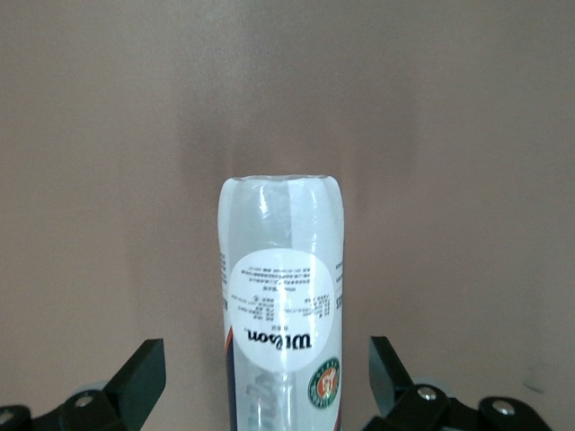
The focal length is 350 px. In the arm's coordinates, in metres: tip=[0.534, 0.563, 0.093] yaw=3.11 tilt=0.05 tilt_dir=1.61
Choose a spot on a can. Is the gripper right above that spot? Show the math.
Can: pixel (281, 323)
Spot straight below the gripper: (266, 343)
Error right in the image ≈ 0.008 m
Error up in the image ≈ 0.014 m
Image right, in the arm's axes = (cos(yaw), sin(yaw)) = (cos(3.11), sin(3.11)) = (-1.000, 0.032)
Image up, in the arm's axes = (-sin(yaw), cos(yaw)) = (-0.032, -1.000)
Move = error right × image right + error up × image up = 0.008 × (-1.000, 0.032) + 0.014 × (-0.032, -1.000) = (-0.008, -0.014) m
Target = tip + move = (0.534, 0.563) + (-0.008, -0.014) = (0.526, 0.549) m
Length of the move = √((-0.008)² + (-0.014)²) = 0.016 m
Lined up (within 0.02 m)? 0.016 < 0.02, so yes
